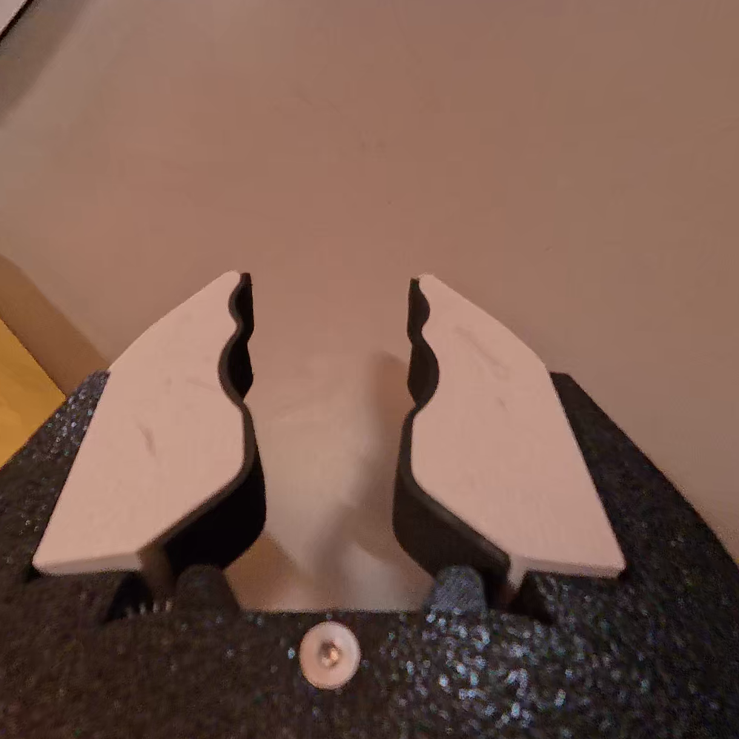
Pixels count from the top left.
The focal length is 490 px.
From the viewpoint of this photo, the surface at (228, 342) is 10 centimeters away.
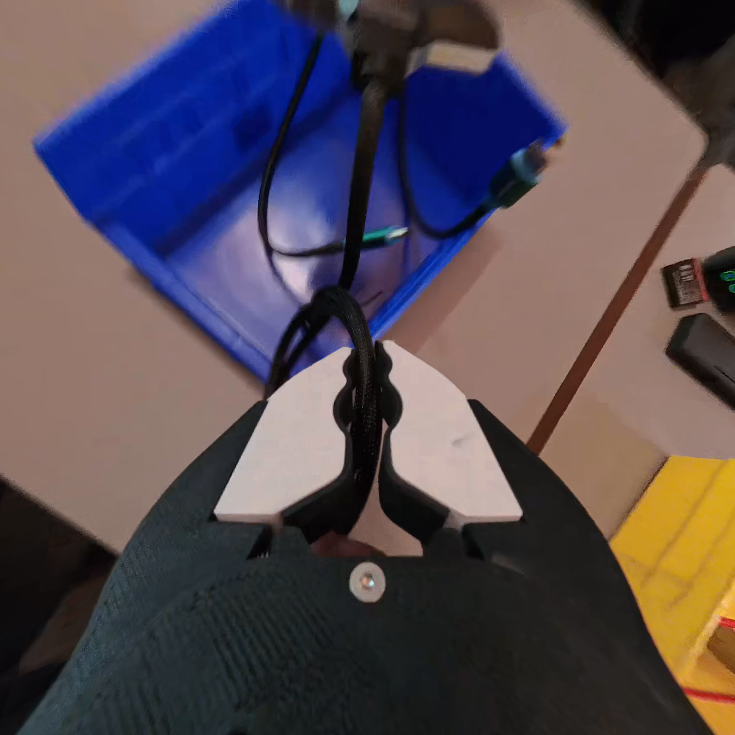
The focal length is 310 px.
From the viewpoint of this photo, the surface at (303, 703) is 4 centimeters away.
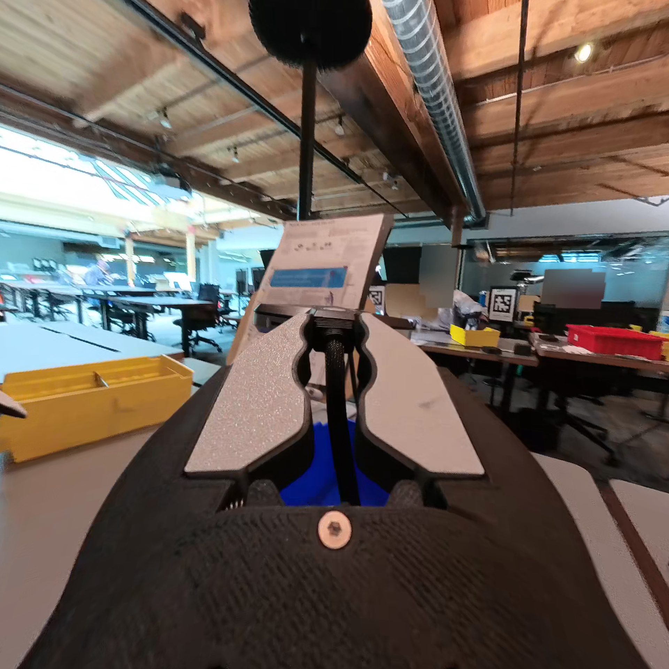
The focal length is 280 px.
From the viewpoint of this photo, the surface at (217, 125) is 436 centimeters away.
